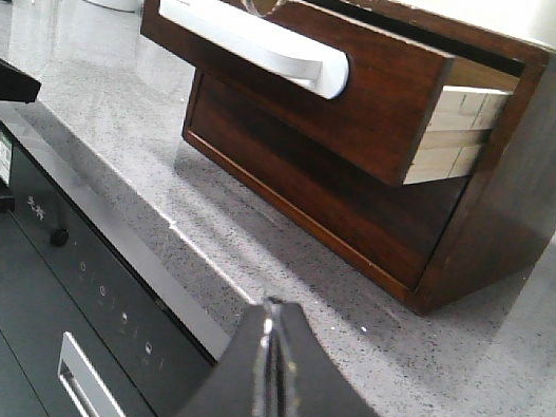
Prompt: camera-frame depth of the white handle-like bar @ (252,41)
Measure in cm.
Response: 32.7 centimeters

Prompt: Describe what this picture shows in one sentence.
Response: A dark wooden cabinet with a partly pulled-out drawer and a white handle sits on a speckled grey countertop, with dark drawer fronts below at the left.

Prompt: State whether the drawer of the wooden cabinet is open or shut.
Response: Partly open

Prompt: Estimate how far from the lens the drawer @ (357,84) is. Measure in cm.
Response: 31.7 centimeters

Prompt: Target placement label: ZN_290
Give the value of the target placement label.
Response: The target placement label is ZN_290.

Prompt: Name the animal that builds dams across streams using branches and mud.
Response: The beaver

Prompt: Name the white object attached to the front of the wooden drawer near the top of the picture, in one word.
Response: Handle

